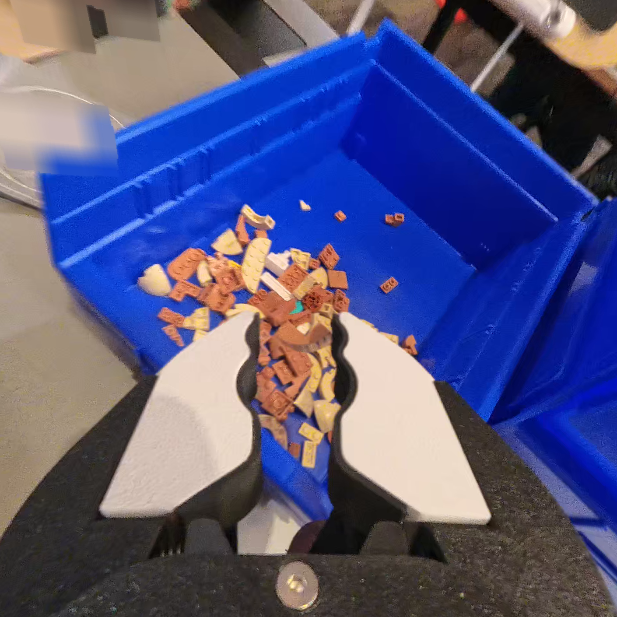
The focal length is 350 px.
[request] What's the extra depth of the curved brown brick near x=300, y=335 beyond the surface at x=337, y=317? In m, please.
[reply] 0.13 m.
[request] What's the distance to the surface at x=599, y=301 from the camera position? In m, please.
[reply] 0.19 m.
[request] How far is the surface at x=597, y=285 from where the picture was taken? In m, please.
[reply] 0.20 m.
[request] Camera distance of the surface at x=177, y=276? In m, please.
[reply] 0.25 m.
[request] Camera-wise, the surface at x=492, y=414 or the surface at x=582, y=136, which is closer?
[reply] The surface at x=492, y=414.
[request] How distant is the curved brown brick near x=300, y=335 from the surface at x=434, y=195? In m, please.
[reply] 0.19 m.
